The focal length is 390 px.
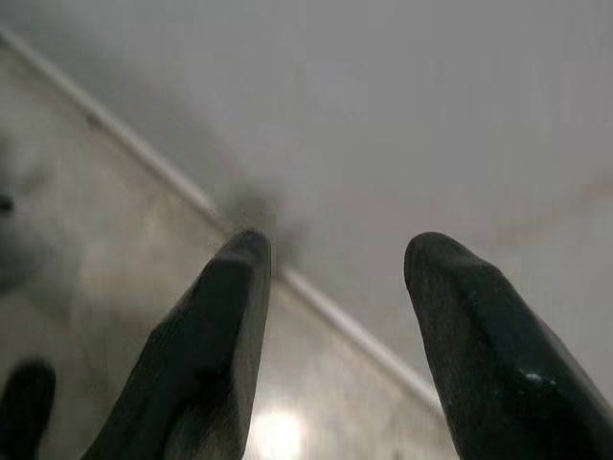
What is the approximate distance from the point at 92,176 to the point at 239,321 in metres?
0.956

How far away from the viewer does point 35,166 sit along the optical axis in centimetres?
88.9

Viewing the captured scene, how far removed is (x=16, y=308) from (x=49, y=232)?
0.182 m

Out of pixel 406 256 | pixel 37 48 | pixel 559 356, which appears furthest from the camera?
pixel 37 48

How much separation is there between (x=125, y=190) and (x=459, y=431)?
2.951ft

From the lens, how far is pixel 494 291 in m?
0.066

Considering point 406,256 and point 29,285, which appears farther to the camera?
point 29,285

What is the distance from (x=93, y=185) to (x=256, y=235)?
929 millimetres

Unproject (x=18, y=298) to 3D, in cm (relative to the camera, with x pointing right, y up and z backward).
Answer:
(-65.6, -16.4, -87.8)

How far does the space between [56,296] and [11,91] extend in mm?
461

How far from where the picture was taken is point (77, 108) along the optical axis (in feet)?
2.610

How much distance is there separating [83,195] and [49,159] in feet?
0.357

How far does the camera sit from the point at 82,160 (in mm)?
869

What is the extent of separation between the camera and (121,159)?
2.704 ft

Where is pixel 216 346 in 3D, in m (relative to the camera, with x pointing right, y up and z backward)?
(-0.013, -0.018, -0.058)

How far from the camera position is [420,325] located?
3.89 inches

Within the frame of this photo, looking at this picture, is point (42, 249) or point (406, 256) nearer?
point (406, 256)

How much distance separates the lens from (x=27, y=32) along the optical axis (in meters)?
0.785

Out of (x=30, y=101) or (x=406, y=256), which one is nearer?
(x=406, y=256)

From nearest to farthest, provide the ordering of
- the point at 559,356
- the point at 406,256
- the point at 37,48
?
the point at 559,356
the point at 406,256
the point at 37,48

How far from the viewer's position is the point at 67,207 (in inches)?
35.22

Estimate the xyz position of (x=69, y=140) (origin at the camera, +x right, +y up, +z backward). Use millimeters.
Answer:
(-527, 191, -856)

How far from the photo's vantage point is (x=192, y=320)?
0.062 m
